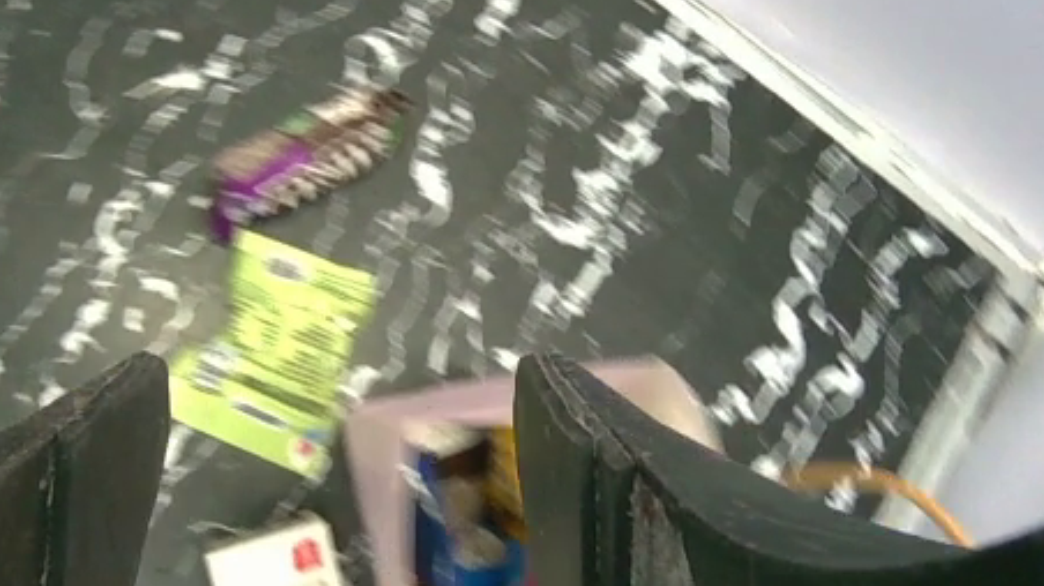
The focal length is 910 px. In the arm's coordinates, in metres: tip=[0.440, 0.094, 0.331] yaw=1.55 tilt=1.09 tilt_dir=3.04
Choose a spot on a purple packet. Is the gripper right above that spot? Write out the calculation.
Purple packet: pixel (336, 141)
Where the gripper would land: (258, 425)
Error right in the image ≈ 0.032 m
Error up in the image ≈ 0.135 m
Image right, in the arm's axes = (cos(yaw), sin(yaw)) = (cos(1.55), sin(1.55)) = (0.021, 1.000)
Image up, in the arm's axes = (-sin(yaw), cos(yaw)) = (-1.000, 0.021)
Move = error right × image right + error up × image up = 0.032 × (0.021, 1.000) + 0.135 × (-1.000, 0.021) = (-0.134, 0.035) m
New position = tip + move = (0.440, 0.094) + (-0.134, 0.035) = (0.306, 0.129) m
Length of the move = √((-0.134)² + 0.035²) = 0.138 m
Lined up (within 0.02 m)? 0.138 ≥ 0.02, so no
